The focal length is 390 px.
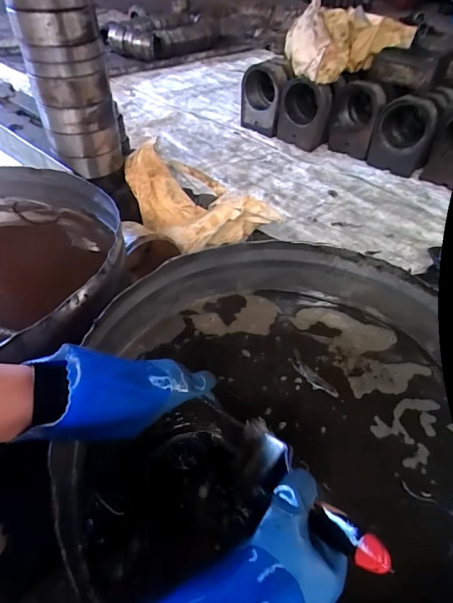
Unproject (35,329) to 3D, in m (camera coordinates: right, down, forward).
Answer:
(-0.230, 0.033, 0.469)

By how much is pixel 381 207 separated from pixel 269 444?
1.14 metres

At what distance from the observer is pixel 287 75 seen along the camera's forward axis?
147.5 centimetres

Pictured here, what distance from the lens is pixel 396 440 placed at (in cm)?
51.0

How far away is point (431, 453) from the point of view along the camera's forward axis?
499 millimetres

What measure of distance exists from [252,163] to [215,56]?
0.98 metres

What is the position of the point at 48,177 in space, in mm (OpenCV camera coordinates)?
(-343, -238, 752)

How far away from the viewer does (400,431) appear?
20.42 inches

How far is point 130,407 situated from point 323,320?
15.66 inches

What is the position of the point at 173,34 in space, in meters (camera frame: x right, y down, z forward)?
(-0.275, -1.390, 2.031)

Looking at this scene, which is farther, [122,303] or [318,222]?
[318,222]

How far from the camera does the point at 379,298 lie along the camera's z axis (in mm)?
635

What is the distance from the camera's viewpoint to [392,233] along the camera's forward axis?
1221mm

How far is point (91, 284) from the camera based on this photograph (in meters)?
0.53

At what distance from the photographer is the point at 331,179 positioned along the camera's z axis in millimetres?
1407

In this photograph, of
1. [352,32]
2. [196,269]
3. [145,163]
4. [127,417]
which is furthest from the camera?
[352,32]

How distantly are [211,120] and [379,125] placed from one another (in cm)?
67.0

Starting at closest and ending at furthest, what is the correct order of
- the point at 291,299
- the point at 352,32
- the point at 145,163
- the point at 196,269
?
the point at 196,269 → the point at 291,299 → the point at 145,163 → the point at 352,32

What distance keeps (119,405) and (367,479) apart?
0.33 metres

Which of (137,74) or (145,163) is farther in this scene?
(137,74)

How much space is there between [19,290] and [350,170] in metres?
1.19

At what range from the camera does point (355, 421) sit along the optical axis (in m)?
0.53
